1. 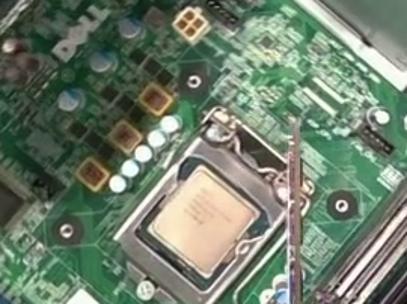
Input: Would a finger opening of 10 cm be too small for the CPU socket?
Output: Nope.
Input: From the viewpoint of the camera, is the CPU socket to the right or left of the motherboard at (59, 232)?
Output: right
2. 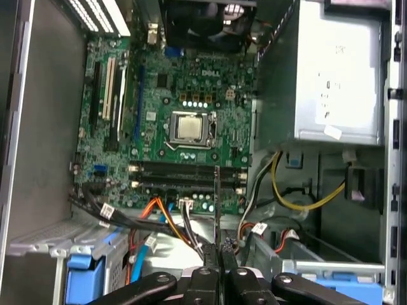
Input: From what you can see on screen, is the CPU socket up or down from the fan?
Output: down
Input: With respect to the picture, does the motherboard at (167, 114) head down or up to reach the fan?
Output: up
